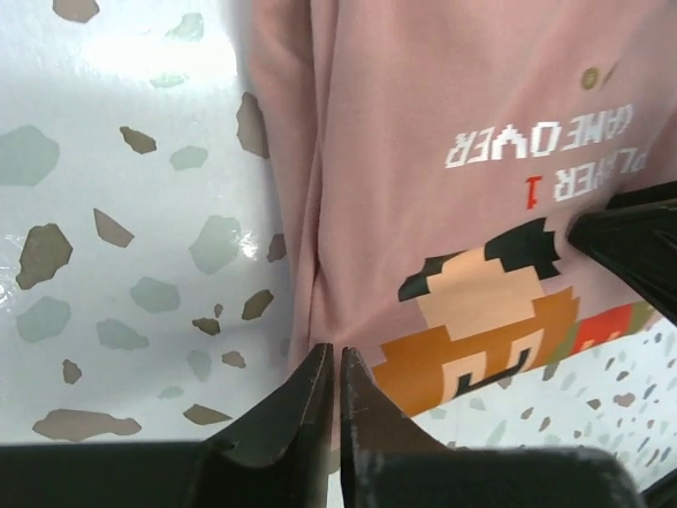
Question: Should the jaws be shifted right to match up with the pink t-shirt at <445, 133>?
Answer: yes

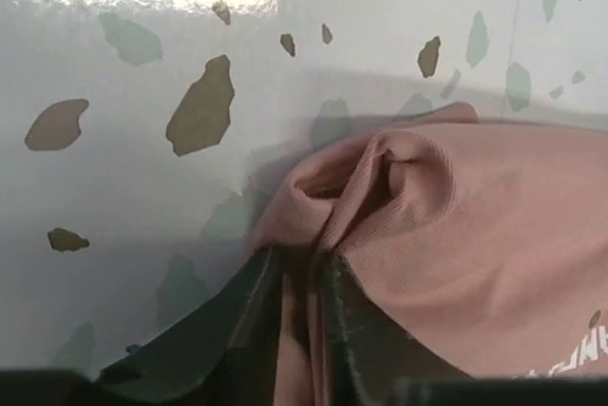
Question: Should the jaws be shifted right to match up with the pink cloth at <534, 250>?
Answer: yes

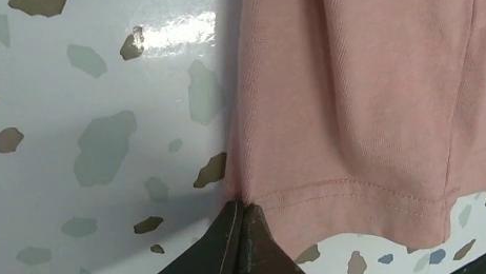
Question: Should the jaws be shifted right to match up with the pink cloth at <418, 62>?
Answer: yes

